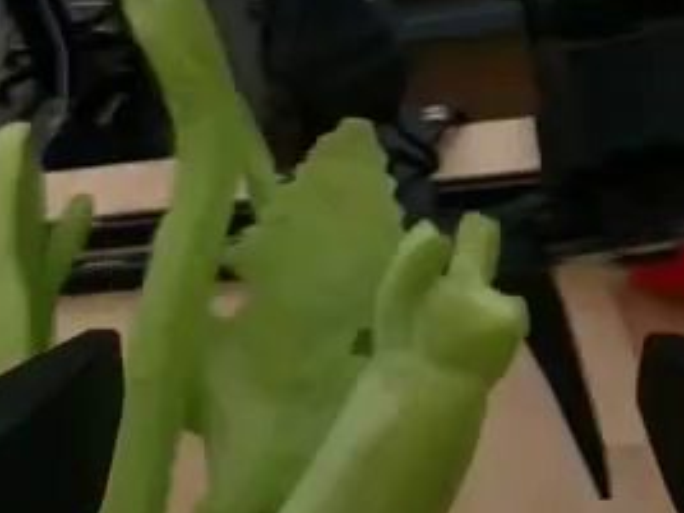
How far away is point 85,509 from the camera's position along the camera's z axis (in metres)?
0.09

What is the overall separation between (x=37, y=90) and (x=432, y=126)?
2756 millimetres

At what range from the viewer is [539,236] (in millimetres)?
273

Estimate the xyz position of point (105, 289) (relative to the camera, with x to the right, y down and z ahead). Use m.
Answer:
(-0.170, 0.024, 0.591)

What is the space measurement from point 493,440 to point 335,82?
0.708 ft

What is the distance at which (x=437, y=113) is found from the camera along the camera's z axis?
696 millimetres

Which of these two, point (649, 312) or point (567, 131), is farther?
point (649, 312)

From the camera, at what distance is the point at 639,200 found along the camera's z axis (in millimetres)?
261

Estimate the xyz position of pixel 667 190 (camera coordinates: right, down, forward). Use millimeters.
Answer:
(101, -21, 257)

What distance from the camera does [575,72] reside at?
0.746ft

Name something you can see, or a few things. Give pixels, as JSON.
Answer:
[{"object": "leek", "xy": [264, 401]}]

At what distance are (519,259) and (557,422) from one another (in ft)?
0.64

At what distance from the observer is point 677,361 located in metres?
0.10

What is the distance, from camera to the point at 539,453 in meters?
0.42

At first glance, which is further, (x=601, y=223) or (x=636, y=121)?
(x=601, y=223)

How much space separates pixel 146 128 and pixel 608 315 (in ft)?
6.88

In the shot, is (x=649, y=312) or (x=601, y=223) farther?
(x=649, y=312)

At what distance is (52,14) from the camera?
91.96 inches
